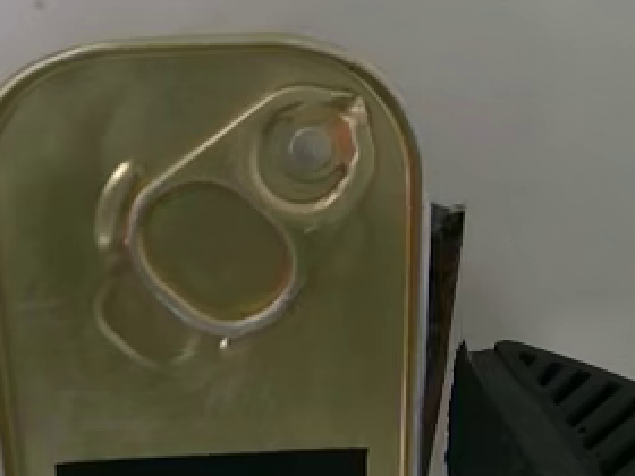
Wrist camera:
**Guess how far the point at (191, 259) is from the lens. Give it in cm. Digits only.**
11.0

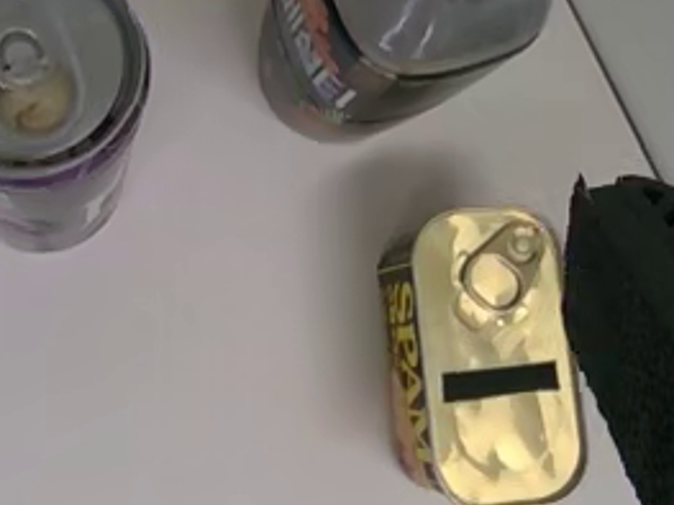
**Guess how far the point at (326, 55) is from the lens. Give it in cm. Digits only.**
29.1

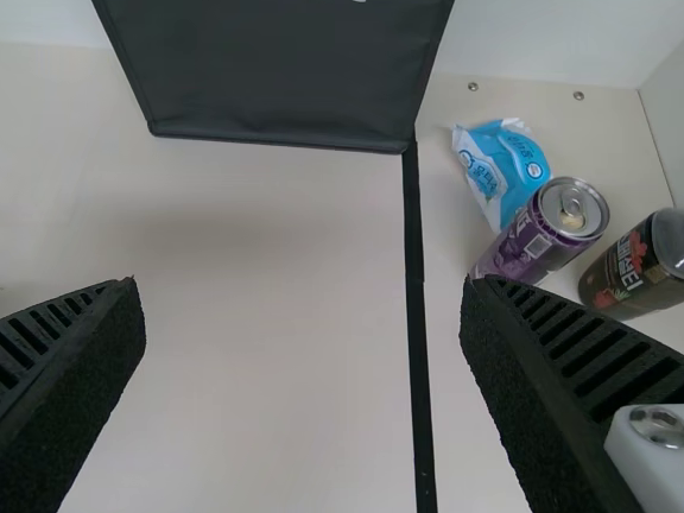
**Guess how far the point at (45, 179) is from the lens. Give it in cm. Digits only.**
48.7

